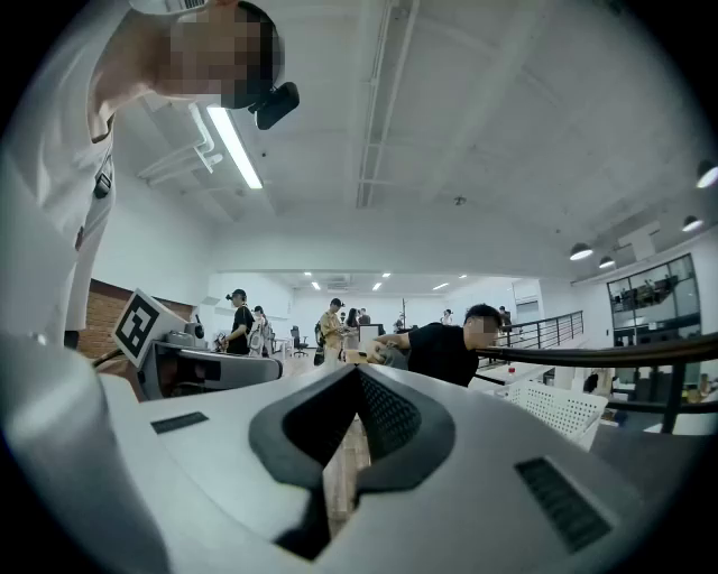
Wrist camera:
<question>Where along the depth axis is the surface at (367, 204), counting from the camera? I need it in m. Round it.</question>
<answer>I'd estimate 2.92 meters.</answer>
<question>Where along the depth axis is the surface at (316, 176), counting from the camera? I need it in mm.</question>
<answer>2330 millimeters, roughly.</answer>
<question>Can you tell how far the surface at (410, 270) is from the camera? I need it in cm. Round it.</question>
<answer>Roughly 297 centimeters from the viewpoint.</answer>
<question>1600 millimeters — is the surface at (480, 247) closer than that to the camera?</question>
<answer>nope</answer>
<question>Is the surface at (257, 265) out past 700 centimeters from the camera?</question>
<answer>nope</answer>
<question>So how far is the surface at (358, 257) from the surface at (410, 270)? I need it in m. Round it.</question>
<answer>0.96 meters</answer>
